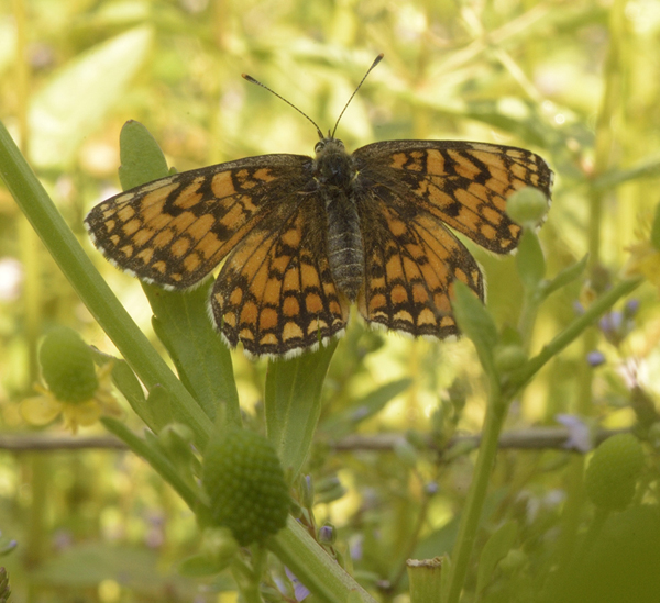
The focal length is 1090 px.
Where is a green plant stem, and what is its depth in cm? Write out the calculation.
Location: (476, 492)
Edges: (450, 602), (496, 382)
Size in the image = sqrt((496 - 450)^2 + (602 - 382)^2) = 225 px
Physical size: about 1.8 cm
Distance from the camera = focal length * physical size / size in the image = 1090 * 1.8 / 225 = 8.7 cm
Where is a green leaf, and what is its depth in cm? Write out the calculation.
Location: (178, 305)
Edges: (125, 123), (231, 422)
Size in the image = sqrt((231 - 125)^2 + (422 - 123)^2) = 317 px
Physical size: about 3.2 cm
Distance from the camera = focal length * physical size / size in the image = 1090 * 3.2 / 317 = 11.0 cm
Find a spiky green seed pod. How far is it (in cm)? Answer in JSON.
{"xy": [245, 486], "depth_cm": 8.5}
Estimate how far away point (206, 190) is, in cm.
14.7
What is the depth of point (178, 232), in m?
0.14
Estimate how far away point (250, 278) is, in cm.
14.9
